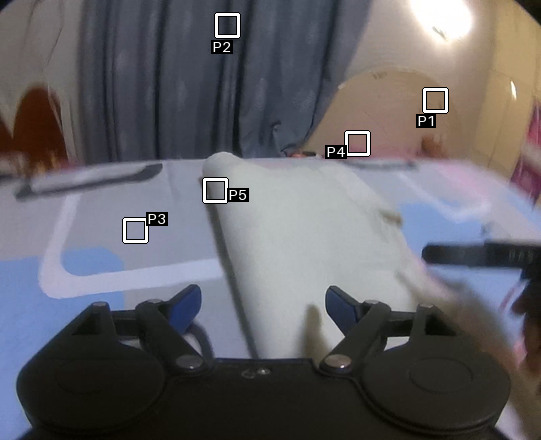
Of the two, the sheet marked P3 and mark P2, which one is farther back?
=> mark P2
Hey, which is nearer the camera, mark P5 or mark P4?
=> mark P5
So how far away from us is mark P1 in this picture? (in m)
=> ~1.332 metres
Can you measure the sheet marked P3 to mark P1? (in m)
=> ~2.009 metres
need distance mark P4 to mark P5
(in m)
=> ~1.405 metres
